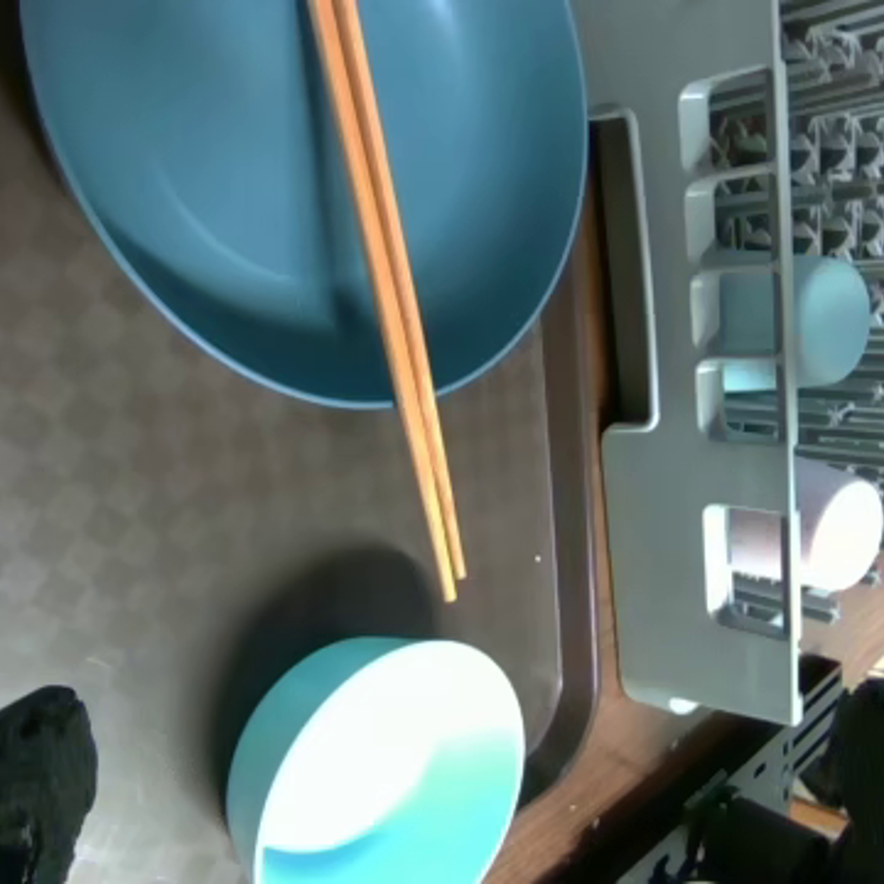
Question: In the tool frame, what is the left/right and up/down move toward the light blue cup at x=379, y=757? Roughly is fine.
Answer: 32 mm left and 192 mm down, then it's aligned.

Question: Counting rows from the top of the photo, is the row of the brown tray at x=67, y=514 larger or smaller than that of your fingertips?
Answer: The row number is smaller for the brown tray at x=67, y=514.

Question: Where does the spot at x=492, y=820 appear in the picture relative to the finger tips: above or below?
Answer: In the picture, the spot at x=492, y=820 is below the finger tips.

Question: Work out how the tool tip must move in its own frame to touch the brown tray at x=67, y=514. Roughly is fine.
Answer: The TCP reaches the brown tray at x=67, y=514 after a tool-frame translation of 119 mm left, 54 mm down and 137 mm forward.

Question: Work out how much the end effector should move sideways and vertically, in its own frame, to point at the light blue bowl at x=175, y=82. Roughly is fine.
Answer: The sideways and vertical offset from the gripper's axis to the light blue bowl at x=175, y=82 is 89 mm left and 64 mm up.

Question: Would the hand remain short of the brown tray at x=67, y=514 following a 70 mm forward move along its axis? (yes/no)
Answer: Yes.

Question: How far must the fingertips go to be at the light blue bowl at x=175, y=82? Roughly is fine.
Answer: Roughly 232 mm.

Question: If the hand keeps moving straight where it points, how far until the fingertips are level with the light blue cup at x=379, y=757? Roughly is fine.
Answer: The light blue cup at x=379, y=757 is 170 mm ahead.

